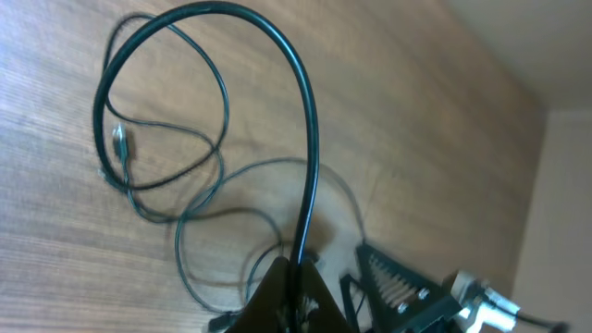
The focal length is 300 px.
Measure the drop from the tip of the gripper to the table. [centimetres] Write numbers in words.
Twenty-three centimetres
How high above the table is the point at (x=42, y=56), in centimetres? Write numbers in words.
Zero centimetres
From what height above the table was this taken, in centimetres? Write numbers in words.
Thirty-one centimetres
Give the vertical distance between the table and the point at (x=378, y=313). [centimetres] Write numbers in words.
Fifteen centimetres
